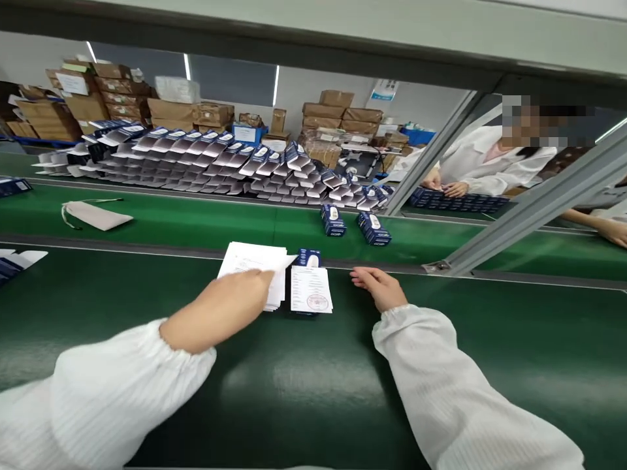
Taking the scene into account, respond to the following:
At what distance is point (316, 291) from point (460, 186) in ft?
3.01

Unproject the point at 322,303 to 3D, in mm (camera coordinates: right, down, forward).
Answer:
(14, 148, 343)

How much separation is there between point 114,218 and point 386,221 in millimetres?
871

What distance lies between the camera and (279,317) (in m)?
0.37

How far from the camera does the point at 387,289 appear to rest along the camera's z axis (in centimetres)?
38.1

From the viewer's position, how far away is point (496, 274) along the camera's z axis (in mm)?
607

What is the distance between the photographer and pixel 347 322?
38.0cm

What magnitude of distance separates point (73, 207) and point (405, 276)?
90.6 centimetres

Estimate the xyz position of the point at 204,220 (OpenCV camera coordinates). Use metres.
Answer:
(-0.315, -0.056, 0.556)

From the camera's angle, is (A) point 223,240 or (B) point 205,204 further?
(B) point 205,204

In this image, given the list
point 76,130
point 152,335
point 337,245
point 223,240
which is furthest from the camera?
point 76,130

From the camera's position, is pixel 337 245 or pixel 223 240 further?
pixel 337 245

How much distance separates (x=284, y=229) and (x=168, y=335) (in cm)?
47.6

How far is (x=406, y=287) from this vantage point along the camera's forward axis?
0.57 meters

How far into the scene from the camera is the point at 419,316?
0.33 metres

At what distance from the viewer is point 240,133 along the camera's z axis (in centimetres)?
284.2

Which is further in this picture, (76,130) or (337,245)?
(76,130)

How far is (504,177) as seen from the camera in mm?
1060

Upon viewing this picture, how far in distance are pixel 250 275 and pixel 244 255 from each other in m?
0.13

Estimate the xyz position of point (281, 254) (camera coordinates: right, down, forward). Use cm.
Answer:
(-6.0, 4.8, 37.9)

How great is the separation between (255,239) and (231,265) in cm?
22.6

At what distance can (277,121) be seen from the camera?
3.11m

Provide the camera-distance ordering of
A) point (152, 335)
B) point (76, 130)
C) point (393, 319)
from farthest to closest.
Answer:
point (76, 130) > point (393, 319) > point (152, 335)
